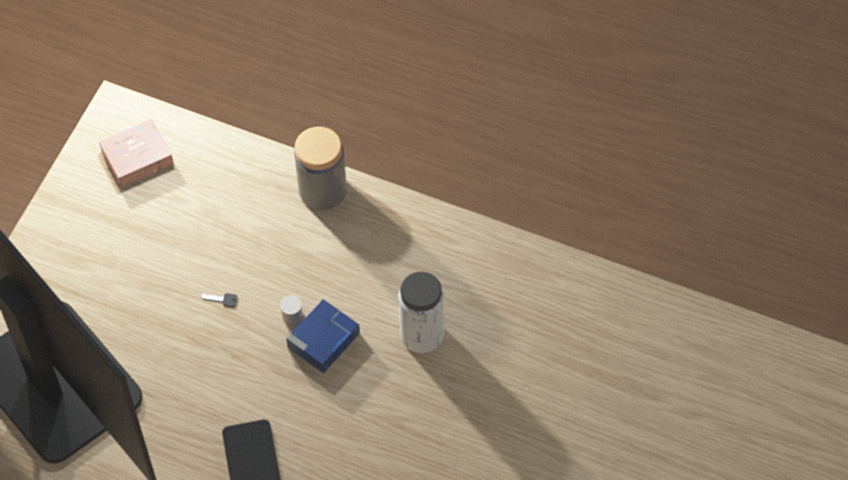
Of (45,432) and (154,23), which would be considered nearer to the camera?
(45,432)

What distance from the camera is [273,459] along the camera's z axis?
288.4 centimetres

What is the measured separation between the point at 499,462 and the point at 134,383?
532 millimetres

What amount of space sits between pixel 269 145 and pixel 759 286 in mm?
1159

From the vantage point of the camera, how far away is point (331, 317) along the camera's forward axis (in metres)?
2.973

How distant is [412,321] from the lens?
9.487 feet

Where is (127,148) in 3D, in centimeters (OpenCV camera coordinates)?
(-44.9, -13.8, 312.6)

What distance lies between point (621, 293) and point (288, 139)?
121.9 cm

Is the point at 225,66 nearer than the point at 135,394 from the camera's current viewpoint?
No

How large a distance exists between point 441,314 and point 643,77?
136.7cm

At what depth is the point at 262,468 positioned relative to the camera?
9.441ft

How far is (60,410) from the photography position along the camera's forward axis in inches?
115.14

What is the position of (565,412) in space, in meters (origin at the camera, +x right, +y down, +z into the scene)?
(0.200, 0.244, 2.925)

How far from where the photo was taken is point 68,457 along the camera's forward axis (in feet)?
9.496

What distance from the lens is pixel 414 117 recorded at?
161.15 inches

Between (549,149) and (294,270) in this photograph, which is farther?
(549,149)

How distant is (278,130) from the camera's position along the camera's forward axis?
4081 millimetres
